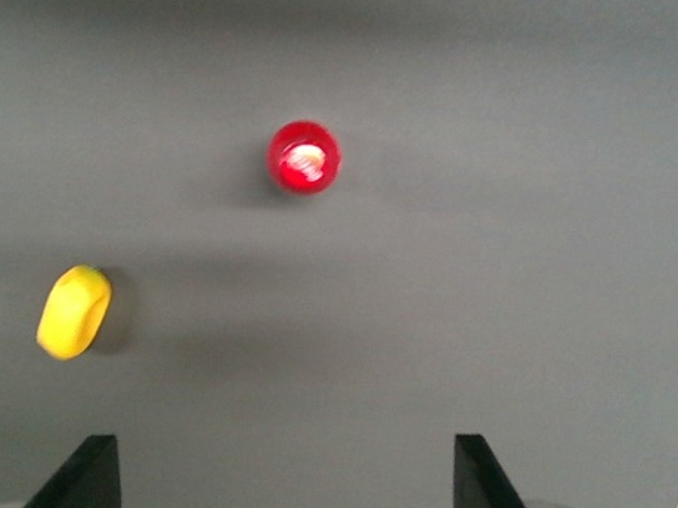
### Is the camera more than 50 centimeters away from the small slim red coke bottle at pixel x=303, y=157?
No

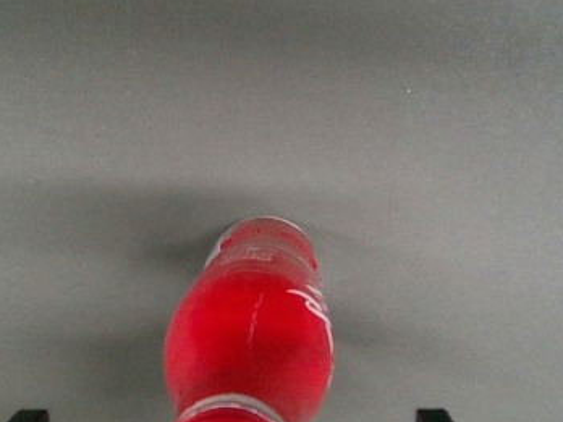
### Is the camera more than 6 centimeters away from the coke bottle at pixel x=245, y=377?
Yes

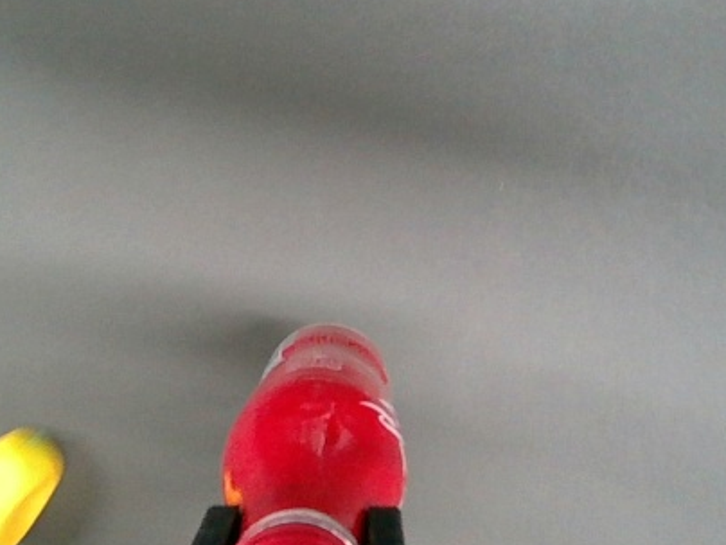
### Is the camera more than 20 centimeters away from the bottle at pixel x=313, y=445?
No

